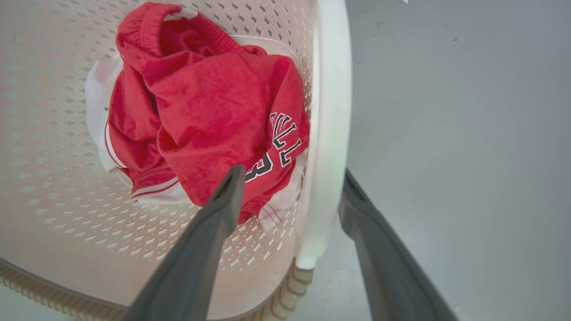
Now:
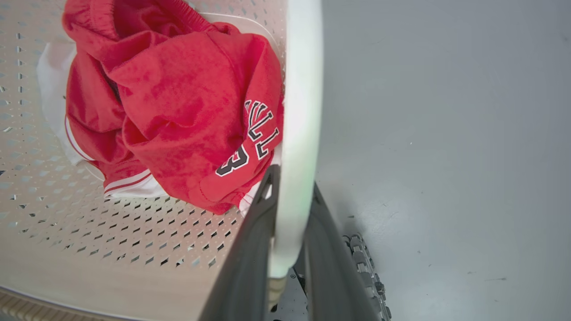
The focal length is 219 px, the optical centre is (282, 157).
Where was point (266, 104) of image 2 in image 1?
moved
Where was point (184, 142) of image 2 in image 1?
moved
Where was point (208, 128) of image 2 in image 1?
moved
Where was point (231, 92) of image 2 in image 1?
moved
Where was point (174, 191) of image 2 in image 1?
moved
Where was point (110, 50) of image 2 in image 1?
moved
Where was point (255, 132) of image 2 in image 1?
moved
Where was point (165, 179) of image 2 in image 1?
moved
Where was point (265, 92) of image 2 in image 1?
moved
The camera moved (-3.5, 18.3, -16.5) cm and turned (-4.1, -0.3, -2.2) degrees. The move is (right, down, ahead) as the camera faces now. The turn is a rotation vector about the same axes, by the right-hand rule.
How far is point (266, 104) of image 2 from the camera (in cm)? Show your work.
Match in image 1: it moved, so can't triangulate
Depth ≈ 16.5 cm
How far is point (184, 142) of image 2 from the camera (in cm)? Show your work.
Match in image 1: it moved, so can't triangulate
Depth ≈ 17.4 cm
